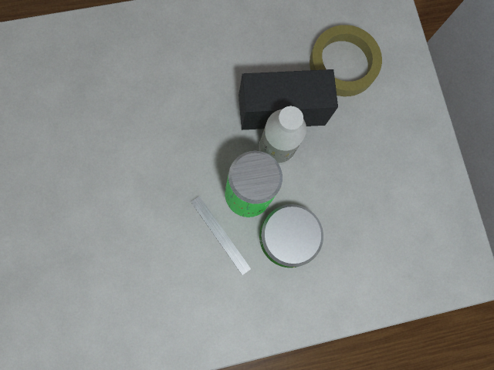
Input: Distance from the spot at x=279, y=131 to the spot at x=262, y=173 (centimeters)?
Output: 6.1 cm
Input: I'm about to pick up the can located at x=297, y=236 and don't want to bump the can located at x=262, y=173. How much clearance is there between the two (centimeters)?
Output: 0.8 cm
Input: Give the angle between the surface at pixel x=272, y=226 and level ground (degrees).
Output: 0 degrees
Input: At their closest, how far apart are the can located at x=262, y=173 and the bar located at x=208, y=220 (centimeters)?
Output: 2.5 cm
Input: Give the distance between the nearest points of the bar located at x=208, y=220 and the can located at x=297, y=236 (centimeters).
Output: 2.8 cm
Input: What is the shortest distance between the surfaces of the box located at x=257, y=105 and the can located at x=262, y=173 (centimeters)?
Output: 6.3 cm
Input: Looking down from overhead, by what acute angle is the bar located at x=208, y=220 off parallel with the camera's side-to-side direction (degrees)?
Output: 54 degrees
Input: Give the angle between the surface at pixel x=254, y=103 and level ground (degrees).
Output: 0 degrees
